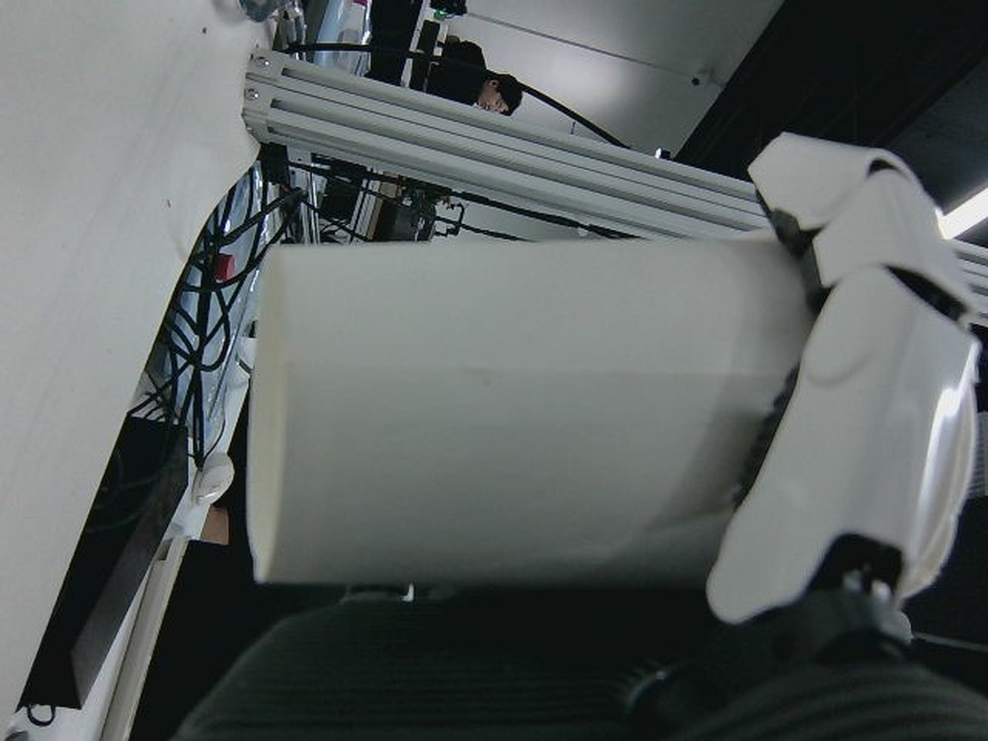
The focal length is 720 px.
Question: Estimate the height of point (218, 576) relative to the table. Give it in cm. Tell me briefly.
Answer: It's 5.3 cm up.

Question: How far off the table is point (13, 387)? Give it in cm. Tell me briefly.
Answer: Its height is 0.0 cm.

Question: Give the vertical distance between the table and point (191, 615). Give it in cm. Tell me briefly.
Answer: Its height is 4.1 cm.

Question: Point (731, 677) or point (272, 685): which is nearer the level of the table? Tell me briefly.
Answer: It's point (272, 685).

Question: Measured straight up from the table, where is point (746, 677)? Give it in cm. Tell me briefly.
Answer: Its height is 22.7 cm.

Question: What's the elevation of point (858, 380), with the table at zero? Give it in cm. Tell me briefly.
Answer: Its height is 23.2 cm.

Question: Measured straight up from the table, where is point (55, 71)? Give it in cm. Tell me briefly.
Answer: Its height is 0.0 cm.

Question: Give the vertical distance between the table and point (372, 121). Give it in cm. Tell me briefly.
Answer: It's 10.0 cm up.

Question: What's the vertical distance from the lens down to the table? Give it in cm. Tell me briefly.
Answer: It's 17.7 cm up.

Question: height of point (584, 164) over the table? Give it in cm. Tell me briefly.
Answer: Its height is 26.5 cm.

